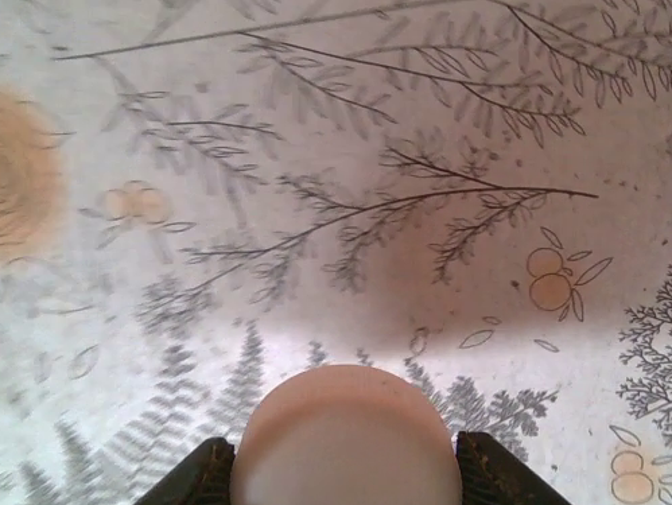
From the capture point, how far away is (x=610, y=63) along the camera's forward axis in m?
0.123

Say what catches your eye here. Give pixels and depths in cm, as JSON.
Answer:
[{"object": "round white cap", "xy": [346, 489], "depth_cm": 8.2}]

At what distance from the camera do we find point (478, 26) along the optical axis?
0.124 metres

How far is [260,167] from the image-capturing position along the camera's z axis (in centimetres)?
13.4

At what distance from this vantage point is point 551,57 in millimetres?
124

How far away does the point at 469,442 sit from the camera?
8.6 centimetres

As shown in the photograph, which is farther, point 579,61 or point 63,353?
point 63,353

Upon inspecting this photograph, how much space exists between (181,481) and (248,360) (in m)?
0.071

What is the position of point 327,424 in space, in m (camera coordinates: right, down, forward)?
(-0.001, 0.027, 0.082)

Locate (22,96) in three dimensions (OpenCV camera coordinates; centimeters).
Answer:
(-8.1, -4.0, 13.7)

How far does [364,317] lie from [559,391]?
0.055 m

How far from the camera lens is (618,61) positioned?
12.2 centimetres

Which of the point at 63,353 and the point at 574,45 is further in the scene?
the point at 63,353

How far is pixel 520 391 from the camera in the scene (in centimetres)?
13.6

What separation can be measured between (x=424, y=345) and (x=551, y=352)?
0.107ft

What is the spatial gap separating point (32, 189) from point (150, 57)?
4.8 cm

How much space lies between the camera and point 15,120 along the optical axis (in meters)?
0.138
